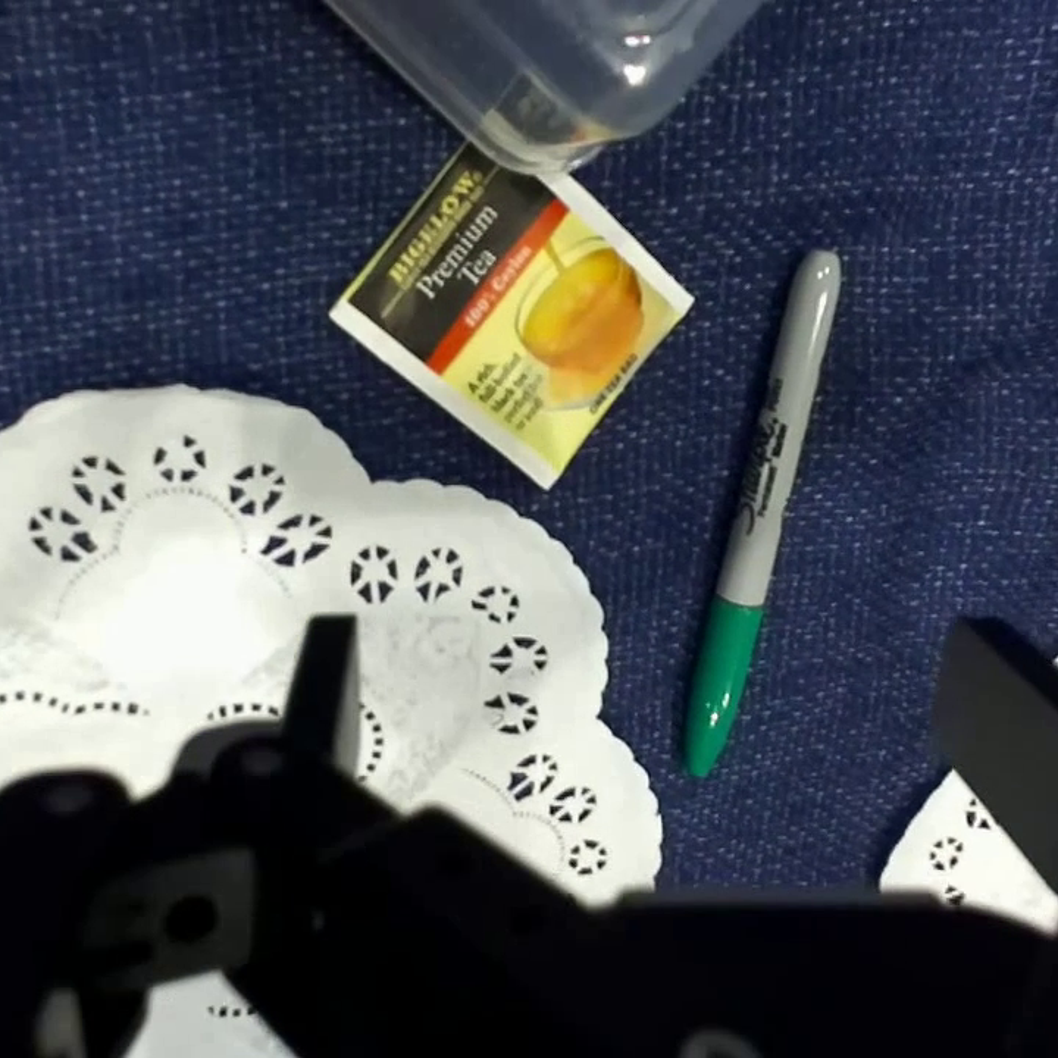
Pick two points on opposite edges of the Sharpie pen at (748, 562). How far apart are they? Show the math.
True size ≈ 13.2 cm
Endpoints: (694, 776), (828, 250)
Size in the image = √((828 - 694)² + (776 - 250)²) = 543 px
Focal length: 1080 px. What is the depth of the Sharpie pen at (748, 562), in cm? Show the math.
Depth = focal length × true size / size in the image = 1080 × 13.2 / 543 = 26.3 cm
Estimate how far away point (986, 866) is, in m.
0.312
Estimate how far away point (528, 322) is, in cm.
23.6
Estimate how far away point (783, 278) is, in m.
0.248
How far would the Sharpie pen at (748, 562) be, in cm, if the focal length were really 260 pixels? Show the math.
Depth = focal length × true size / size in the image = 260 × 13.2 / 543 = 6.3 cm
